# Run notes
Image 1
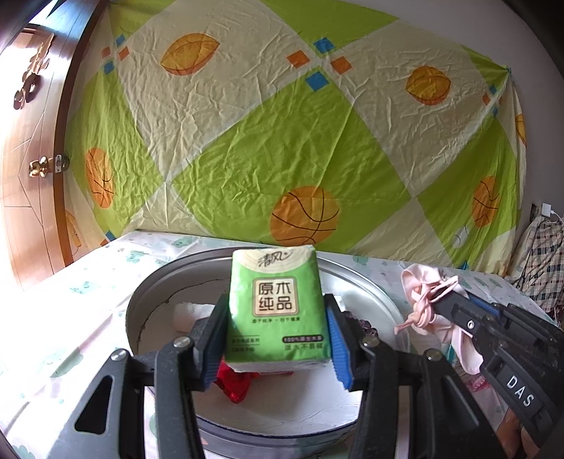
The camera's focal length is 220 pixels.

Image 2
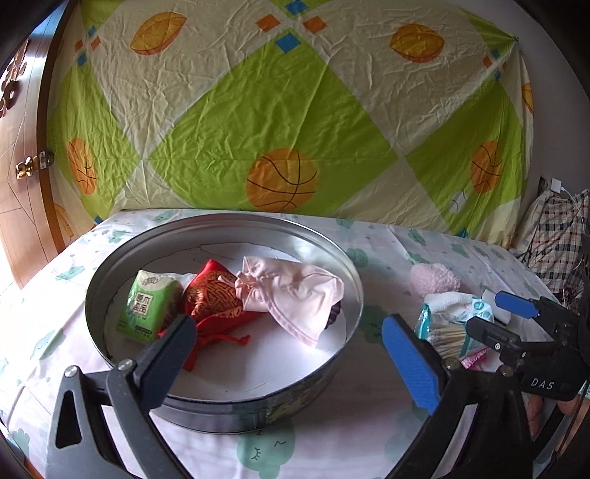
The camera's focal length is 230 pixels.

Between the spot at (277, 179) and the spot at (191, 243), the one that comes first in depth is the spot at (191, 243).
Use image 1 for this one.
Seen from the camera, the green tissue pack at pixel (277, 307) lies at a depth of 10.1 centimeters.
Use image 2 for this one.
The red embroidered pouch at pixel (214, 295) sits 19.5 centimeters from the camera.
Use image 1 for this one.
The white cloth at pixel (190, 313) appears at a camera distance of 20.1 centimeters.
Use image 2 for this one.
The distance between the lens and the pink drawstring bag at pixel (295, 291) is 20.1 centimeters.
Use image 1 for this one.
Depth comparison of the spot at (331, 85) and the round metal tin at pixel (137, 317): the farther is the spot at (331, 85).
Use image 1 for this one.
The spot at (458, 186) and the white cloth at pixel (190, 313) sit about 64.7 centimeters from each other.
